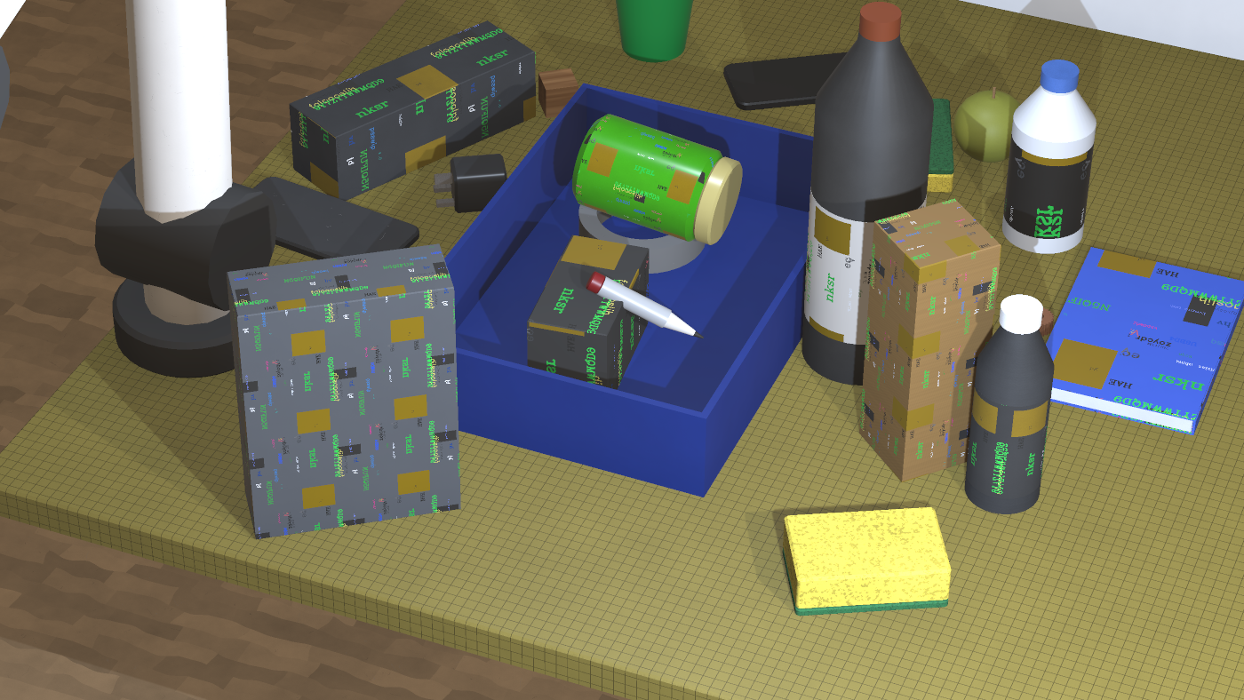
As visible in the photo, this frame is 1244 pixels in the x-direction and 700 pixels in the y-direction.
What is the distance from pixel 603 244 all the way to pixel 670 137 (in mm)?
125

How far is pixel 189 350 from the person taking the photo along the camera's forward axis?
2.393 metres

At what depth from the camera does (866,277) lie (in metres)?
2.351

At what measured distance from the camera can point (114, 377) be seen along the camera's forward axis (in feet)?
7.920

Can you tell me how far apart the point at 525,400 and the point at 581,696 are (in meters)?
1.183

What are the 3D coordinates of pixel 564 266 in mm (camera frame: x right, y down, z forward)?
(-44, -65, 2404)

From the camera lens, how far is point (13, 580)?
11.794ft

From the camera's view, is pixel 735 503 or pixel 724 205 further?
pixel 724 205

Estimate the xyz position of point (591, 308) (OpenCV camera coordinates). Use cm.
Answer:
(-2.3, -3.1, 236.0)

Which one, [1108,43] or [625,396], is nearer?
[625,396]

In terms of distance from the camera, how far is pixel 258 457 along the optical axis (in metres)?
2.217

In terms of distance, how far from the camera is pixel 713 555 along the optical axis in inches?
88.75

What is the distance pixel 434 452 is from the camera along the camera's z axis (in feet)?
7.395

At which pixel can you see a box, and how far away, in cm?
(926,336), 224.2 cm

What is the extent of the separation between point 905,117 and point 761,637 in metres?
0.399

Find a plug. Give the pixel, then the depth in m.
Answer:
(471, 182), 2.573 m

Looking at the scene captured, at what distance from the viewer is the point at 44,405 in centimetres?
238.6

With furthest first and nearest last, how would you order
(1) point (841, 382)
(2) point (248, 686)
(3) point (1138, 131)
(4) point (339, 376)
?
(2) point (248, 686) > (3) point (1138, 131) > (1) point (841, 382) > (4) point (339, 376)

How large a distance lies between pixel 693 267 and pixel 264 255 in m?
0.356
